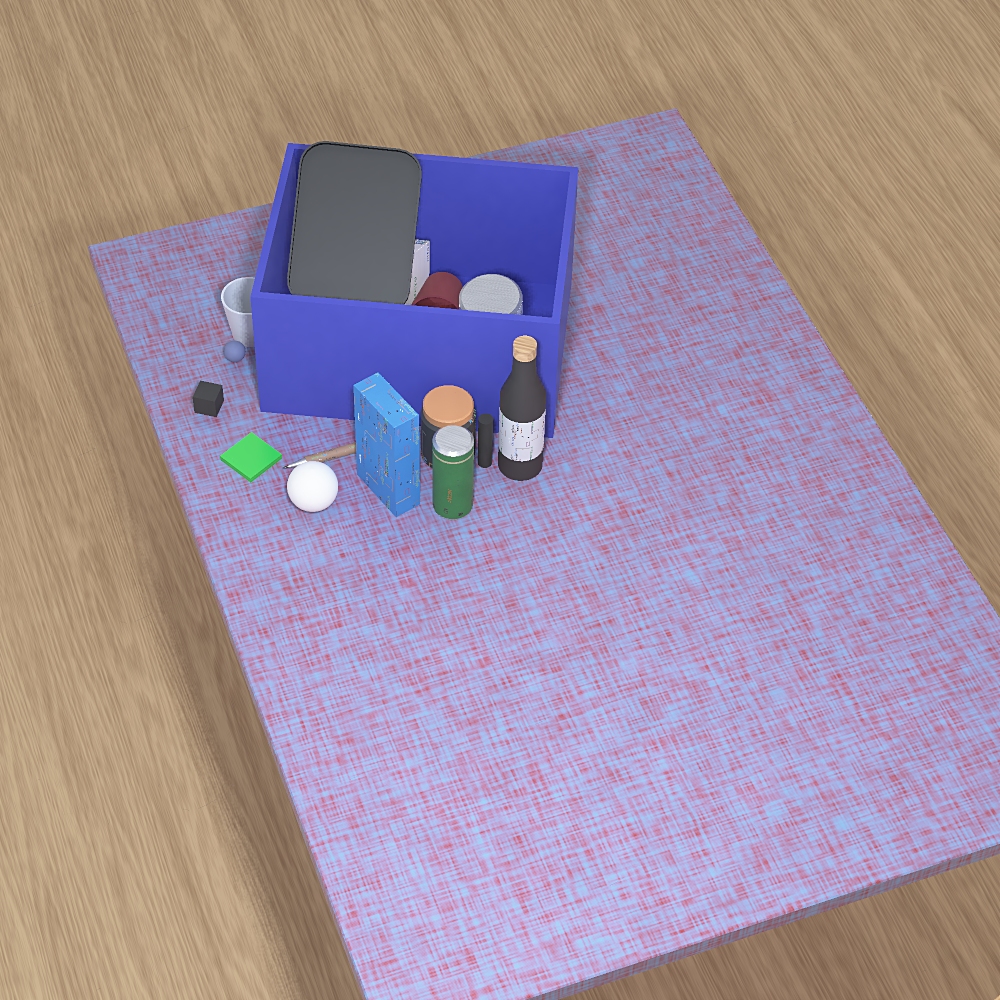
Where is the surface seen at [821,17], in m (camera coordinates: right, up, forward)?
(0.653, 0.980, 4.704)

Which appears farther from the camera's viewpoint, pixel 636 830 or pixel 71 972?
pixel 71 972

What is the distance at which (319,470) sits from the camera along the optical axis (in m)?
3.000

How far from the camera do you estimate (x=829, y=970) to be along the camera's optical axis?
10.873 feet

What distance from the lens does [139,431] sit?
12.953 ft

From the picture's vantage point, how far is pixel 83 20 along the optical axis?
15.262 feet

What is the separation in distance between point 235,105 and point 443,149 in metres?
0.422

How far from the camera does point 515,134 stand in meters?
4.456

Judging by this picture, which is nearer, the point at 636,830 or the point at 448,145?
the point at 636,830

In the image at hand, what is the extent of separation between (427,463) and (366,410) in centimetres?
16.8

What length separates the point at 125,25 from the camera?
4.644 meters

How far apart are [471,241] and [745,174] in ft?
4.144

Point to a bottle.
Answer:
[522,415]

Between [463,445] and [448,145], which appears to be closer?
[463,445]

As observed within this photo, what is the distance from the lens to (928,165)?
14.510 feet

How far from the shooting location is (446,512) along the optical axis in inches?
118.95

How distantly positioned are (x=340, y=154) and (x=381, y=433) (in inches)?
15.71

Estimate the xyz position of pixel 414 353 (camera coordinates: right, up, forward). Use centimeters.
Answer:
(-11.2, 19.2, 303.2)

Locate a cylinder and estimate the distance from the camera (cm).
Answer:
(485, 440), 305.2 cm
